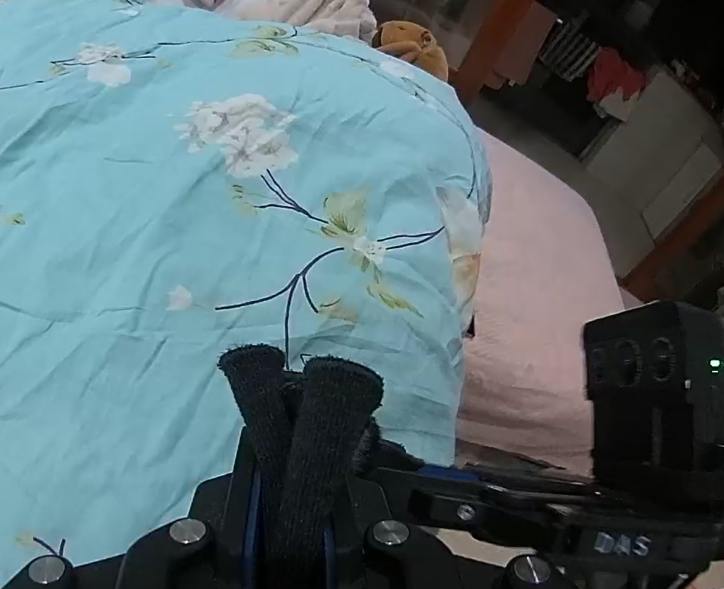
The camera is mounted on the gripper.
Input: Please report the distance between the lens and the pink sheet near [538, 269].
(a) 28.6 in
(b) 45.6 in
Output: b
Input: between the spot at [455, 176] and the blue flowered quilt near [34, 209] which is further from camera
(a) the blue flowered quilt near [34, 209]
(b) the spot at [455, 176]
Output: b
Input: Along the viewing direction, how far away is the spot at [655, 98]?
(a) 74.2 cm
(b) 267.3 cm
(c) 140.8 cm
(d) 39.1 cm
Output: b
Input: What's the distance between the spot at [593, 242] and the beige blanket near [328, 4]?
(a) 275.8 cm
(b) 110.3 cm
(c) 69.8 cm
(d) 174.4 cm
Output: b
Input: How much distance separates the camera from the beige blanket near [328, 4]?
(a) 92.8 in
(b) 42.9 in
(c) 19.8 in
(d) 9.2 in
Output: b
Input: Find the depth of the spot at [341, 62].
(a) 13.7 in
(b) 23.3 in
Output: a
